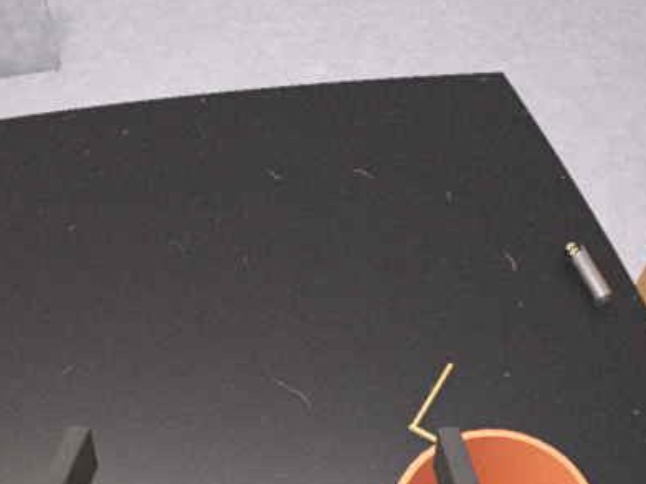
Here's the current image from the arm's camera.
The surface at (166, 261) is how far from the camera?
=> 0.453m.
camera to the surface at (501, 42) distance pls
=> 2.400m.
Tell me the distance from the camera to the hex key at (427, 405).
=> 0.379m.
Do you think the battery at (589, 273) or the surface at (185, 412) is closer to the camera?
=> The surface at (185, 412).
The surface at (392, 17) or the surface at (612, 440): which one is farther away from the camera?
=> The surface at (392, 17).
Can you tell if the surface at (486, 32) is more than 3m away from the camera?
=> No.
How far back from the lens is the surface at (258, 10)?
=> 2.519m.
